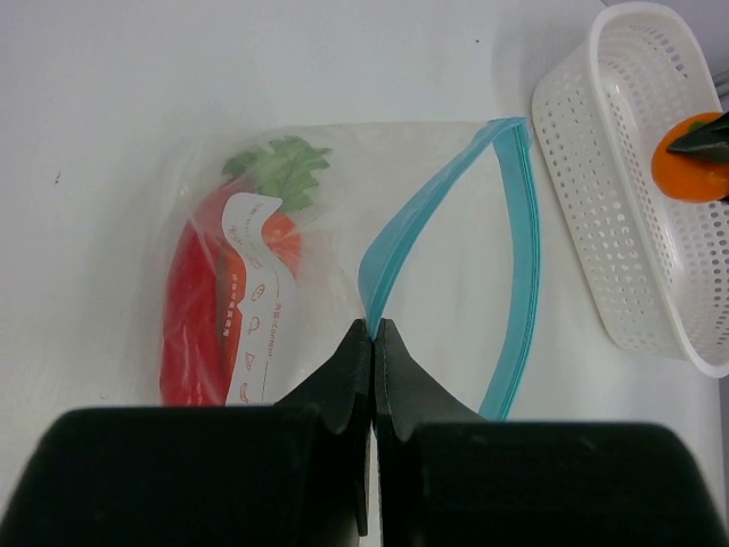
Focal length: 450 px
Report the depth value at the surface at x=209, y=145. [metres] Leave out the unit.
0.275
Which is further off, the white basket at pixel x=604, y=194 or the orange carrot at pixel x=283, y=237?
white basket
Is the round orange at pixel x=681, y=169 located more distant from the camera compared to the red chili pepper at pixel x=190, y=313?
Yes
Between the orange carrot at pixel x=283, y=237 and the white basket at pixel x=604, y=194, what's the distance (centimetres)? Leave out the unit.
28.6
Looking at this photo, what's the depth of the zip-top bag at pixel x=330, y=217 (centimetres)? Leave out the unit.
31.9
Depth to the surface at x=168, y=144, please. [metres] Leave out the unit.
0.263
